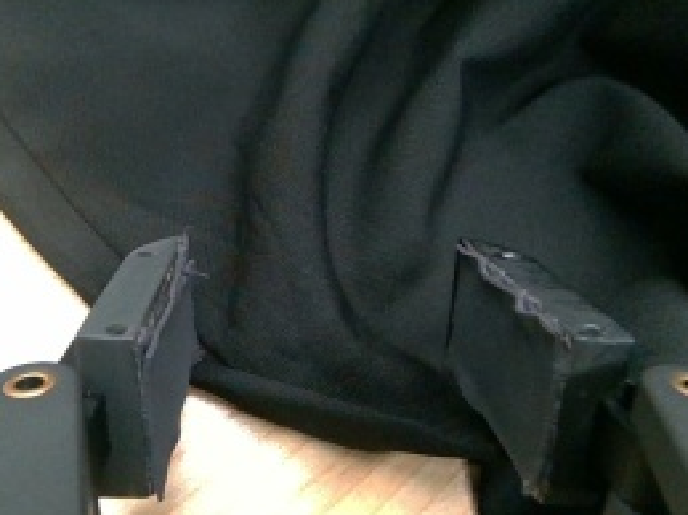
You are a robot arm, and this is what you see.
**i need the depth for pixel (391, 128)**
174 millimeters

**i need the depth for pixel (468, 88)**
187 millimeters

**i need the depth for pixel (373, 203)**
161 millimeters

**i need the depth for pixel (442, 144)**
172 millimeters

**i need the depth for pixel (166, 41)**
162 millimeters

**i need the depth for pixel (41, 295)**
120 millimeters

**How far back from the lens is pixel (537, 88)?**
203 millimeters

